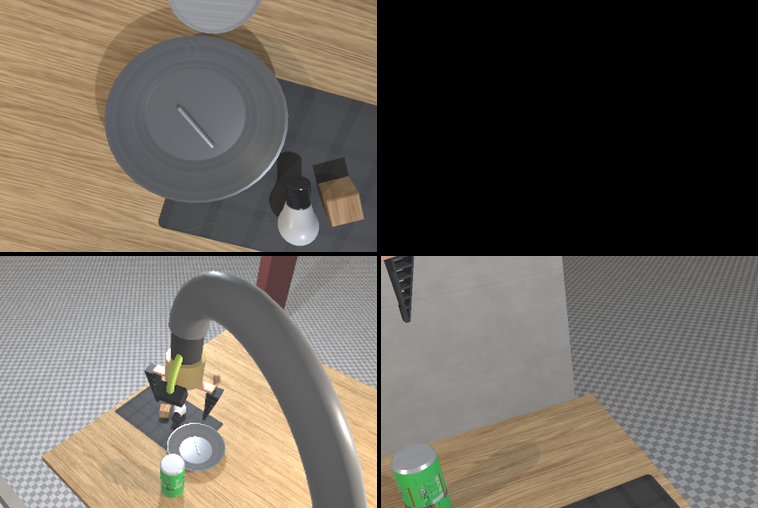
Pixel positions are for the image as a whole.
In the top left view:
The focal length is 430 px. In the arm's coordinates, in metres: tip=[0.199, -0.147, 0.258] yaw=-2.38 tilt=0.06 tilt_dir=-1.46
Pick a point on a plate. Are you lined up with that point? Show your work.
Plate: pixel (213, 102)
Spot straight below the gripper: (191, 2)
Gap right in the picture ≈ 0.024 m
Gap up in the picture ≈ -0.118 m
Picture right, in the arm's axes = (cos(yaw), sin(yaw)) = (cos(-2.38), sin(-2.38)) = (-0.724, -0.690)
Picture up, in the arm's axes = (-sin(yaw), cos(yaw)) = (0.690, -0.724)
Move = gap right * picture right + gap up * picture up = 0.024 * (-0.724, -0.690) + (-0.118) * (0.690, -0.724) = (-0.099, 0.069) m
New position = tip + move = (0.199, -0.147) + (-0.099, 0.069) = (0.100, -0.078) m
Length of the move = sqrt((-0.099)^2 + 0.069^2) = 0.121 m
Lined up (within 0.02 m)? 0.121 >= 0.02, so no
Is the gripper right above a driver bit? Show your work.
Driver bit: pixel (195, 127)
Spot straight below the gripper: (191, 2)
Gap right in the picture ≈ 0.007 m
Gap up in the picture ≈ -0.145 m
Picture right, in the arm's axes = (cos(yaw), sin(yaw)) = (cos(-2.38), sin(-2.38)) = (-0.724, -0.690)
Picture up, in the arm's axes = (-sin(yaw), cos(yaw)) = (0.690, -0.724)
Move = gap right * picture right + gap up * picture up = 0.007 * (-0.724, -0.690) + (-0.145) * (0.690, -0.724) = (-0.105, 0.100) m
New position = tip + move = (0.199, -0.147) + (-0.105, 0.100) = (0.094, -0.047) m
Length of the move = sqrt((-0.105)^2 + 0.100^2) = 0.145 m
Lined up (within 0.02 m)? 0.145 >= 0.02, so no
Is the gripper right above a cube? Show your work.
Cube: pixel (340, 201)
Spot straight below the gripper: (191, 2)
Gap right in the picture ≈ 0.156 m
Gap up in the picture ≈ -0.215 m
Picture right, in the arm's axes = (cos(yaw), sin(yaw)) = (cos(-2.38), sin(-2.38)) = (-0.724, -0.690)
Picture up, in the arm's axes = (-sin(yaw), cos(yaw)) = (0.690, -0.724)
Move = gap right * picture right + gap up * picture up = 0.156 * (-0.724, -0.690) + (-0.215) * (0.690, -0.724) = (-0.261, 0.048) m
New position = tip + move = (0.199, -0.147) + (-0.261, 0.048) = (-0.062, -0.099) m
Length of the move = sqrt((-0.261)^2 + 0.048^2) = 0.265 m
Lined up (within 0.02 m)? 0.265 >= 0.02, so no
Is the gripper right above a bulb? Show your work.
Bulb: pixel (298, 213)
Spot straight below the gripper: (191, 2)
Gap right in the picture ≈ 0.114 m
Gap up in the picture ≈ -0.229 m
Picture right, in the arm's axes = (cos(yaw), sin(yaw)) = (cos(-2.38), sin(-2.38)) = (-0.724, -0.690)
Picture up, in the arm's axes = (-sin(yaw), cos(yaw)) = (0.690, -0.724)
Move = gap right * picture right + gap up * picture up = 0.114 * (-0.724, -0.690) + (-0.229) * (0.690, -0.724) = (-0.241, 0.087) m
New position = tip + move = (0.199, -0.147) + (-0.241, 0.087) = (-0.042, -0.060) m
Length of the move = sqrt((-0.241)^2 + 0.087^2) = 0.256 m
Lined up (within 0.02 m)? 0.256 >= 0.02, so no
